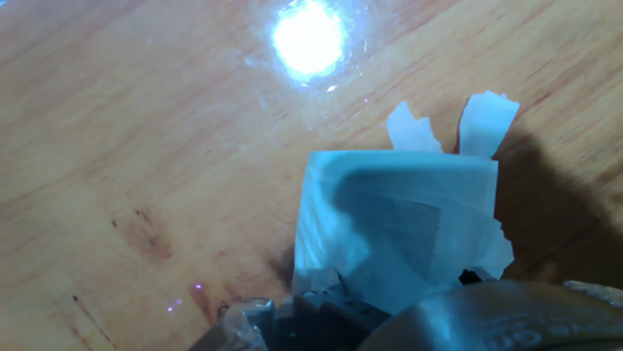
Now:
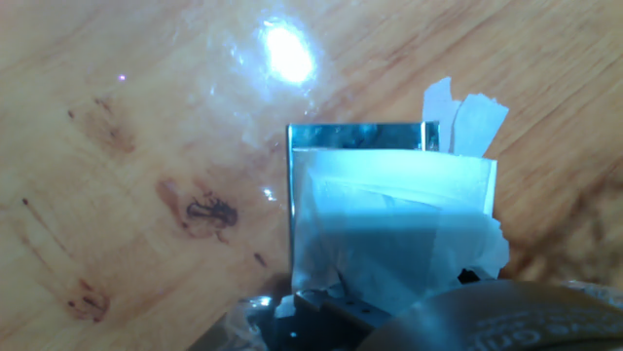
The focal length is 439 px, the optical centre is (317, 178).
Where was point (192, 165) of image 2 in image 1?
[223, 272]
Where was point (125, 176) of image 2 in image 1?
[162, 280]
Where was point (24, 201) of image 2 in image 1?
[74, 298]
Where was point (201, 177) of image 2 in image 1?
[231, 283]
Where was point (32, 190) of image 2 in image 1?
[81, 289]
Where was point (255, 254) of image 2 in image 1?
out of view
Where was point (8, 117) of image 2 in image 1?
[57, 224]
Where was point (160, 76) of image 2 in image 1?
[195, 191]
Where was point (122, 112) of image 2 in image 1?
[160, 223]
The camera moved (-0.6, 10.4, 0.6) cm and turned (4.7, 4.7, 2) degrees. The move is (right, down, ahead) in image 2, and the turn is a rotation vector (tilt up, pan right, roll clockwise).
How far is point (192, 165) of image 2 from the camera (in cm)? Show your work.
In image 1: (223, 272)
Lens distortion: small
With the camera's turn undone = (223, 272) rotated by (-4.7, -4.7, -2) degrees = (186, 317)
Disparity in y = 317 - 165 = 152 px
Pixels from centre = 317 - 178 = 139 px
Depth = (focal length * move down - pixels from centre * move ahead) / disparity = (439 * 10.4 - 139 * 0.6) / 152 = (4565.6 - 83.4) / 152 = 4482.2 / 152 = 29.5 cm
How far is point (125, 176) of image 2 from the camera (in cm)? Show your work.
In image 1: (162, 280)
Lens distortion: small
With the camera's turn undone = (162, 280) rotated by (-4.7, -4.7, -2) degrees = (120, 329)
Disparity in y = 329 - 176 = 153 px
Pixels from centre = 329 - 178 = 151 px
Depth = (focal length * move down - pixels from centre * move ahead) / disparity = (439 * 10.4 - 151 * 0.6) / 153 = (4565.6 - 90.6) / 153 = 4475 / 153 = 29.2 cm
